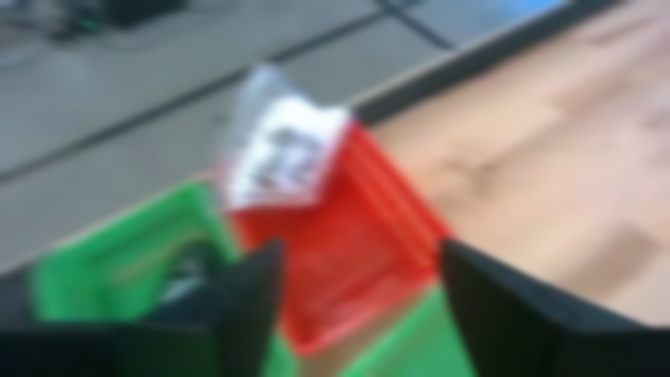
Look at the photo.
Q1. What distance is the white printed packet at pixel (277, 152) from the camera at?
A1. 0.217 m

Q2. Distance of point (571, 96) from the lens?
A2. 0.338 m

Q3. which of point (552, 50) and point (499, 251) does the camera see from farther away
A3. point (552, 50)

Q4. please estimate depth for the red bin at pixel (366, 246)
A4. 0.262 m

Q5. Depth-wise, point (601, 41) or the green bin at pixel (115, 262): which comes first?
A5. the green bin at pixel (115, 262)

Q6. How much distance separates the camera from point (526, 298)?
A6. 0.067 m

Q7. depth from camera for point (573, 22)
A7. 0.405 m

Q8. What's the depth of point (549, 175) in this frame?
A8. 0.288 m

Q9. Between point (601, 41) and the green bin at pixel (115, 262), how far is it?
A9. 0.531 m

